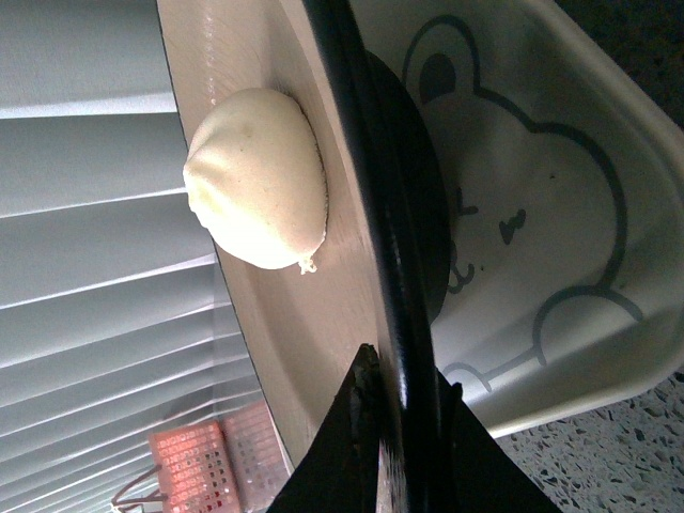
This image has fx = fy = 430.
**Depth-wise, the spot at [72, 382] or the spot at [509, 280]: which comes first? Tell me briefly.**
Looks like the spot at [509, 280].

**Depth-wise, the spot at [553, 473] or the spot at [585, 40]: which comes first? Tell me briefly.**
Looks like the spot at [585, 40].

**Depth-wise, the spot at [632, 43] or the spot at [351, 314]: which comes first? Tell me briefly.**
Looks like the spot at [632, 43].

**Say how far the spot at [72, 382] is from the spot at [584, 337]. (in inches) Tell me briefly.**
Looks like 33.8 inches.

**Less than 1.4 inches between the lens and the spot at [584, 337]?**
No

